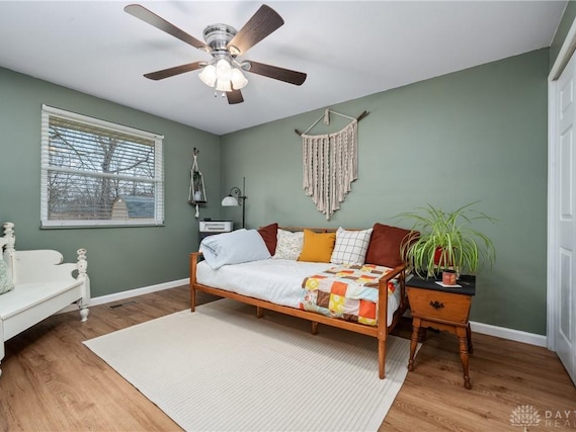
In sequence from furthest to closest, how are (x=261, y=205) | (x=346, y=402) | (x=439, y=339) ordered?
(x=261, y=205) → (x=439, y=339) → (x=346, y=402)

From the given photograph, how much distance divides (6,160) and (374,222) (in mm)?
3746

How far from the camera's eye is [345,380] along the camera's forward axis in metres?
1.69

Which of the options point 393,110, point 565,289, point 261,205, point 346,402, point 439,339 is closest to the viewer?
point 346,402

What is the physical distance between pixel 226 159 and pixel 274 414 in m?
3.84

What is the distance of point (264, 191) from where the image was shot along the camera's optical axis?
4.01 metres

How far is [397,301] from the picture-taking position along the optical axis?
1.95 m

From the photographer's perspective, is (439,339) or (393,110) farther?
(393,110)

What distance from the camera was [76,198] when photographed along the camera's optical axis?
309 centimetres

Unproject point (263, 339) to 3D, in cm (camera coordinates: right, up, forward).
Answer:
(-20, -107, 229)

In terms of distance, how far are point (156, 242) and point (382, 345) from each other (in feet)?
10.7

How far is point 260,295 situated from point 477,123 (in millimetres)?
2541

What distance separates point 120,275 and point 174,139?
6.62 feet

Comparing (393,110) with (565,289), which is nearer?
(565,289)

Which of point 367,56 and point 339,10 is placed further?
point 367,56

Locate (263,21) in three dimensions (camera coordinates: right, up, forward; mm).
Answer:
(-134, 1100, 1497)

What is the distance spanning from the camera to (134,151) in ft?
11.7

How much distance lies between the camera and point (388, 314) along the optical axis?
5.83ft

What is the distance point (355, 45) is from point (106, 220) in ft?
11.0

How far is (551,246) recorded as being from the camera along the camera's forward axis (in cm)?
198

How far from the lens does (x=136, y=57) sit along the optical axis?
7.82ft

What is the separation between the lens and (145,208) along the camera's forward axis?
12.1 ft

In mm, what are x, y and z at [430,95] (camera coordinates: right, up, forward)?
(1456, 1224, 2616)
